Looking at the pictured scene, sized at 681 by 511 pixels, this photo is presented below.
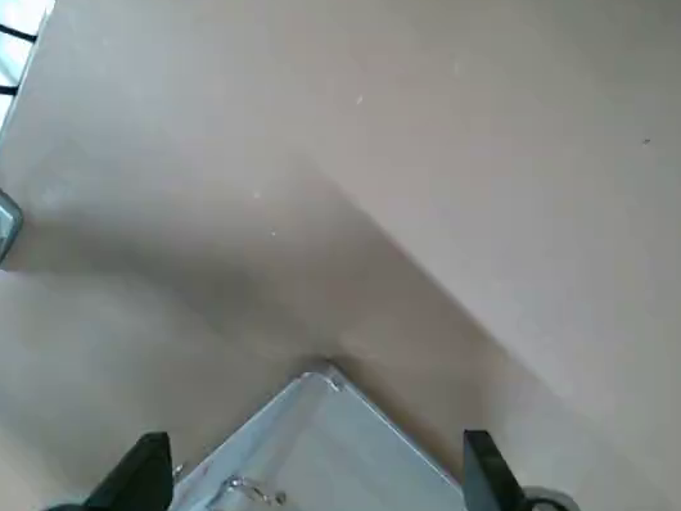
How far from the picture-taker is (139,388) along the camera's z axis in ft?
1.348

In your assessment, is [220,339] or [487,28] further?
[220,339]

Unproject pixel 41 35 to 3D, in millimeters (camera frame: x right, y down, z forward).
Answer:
(-192, -142, 322)

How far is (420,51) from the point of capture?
25.4 cm

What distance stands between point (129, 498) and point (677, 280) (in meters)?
0.267

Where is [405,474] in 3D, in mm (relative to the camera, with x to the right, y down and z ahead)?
(40, 135, 304)

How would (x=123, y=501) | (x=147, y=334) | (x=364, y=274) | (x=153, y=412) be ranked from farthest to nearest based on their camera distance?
1. (x=153, y=412)
2. (x=147, y=334)
3. (x=364, y=274)
4. (x=123, y=501)

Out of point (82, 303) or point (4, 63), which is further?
point (82, 303)

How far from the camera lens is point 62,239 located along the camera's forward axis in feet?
1.246

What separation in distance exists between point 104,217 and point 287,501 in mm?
238

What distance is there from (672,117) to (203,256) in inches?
11.09

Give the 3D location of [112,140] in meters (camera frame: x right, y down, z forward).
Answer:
(-0.152, -0.077, 0.334)

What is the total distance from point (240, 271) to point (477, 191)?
164mm

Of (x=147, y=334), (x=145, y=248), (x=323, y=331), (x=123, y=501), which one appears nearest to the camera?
(x=123, y=501)

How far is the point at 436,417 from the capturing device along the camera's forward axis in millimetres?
329

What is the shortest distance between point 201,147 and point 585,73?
0.720 ft

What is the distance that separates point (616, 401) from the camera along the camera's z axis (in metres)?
0.286

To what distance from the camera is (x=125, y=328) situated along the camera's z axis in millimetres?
392

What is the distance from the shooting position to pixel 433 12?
0.245m

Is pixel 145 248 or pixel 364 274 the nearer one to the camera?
pixel 364 274

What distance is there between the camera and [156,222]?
346 mm

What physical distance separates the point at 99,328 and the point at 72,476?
7.61 inches

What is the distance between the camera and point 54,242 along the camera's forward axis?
383 millimetres
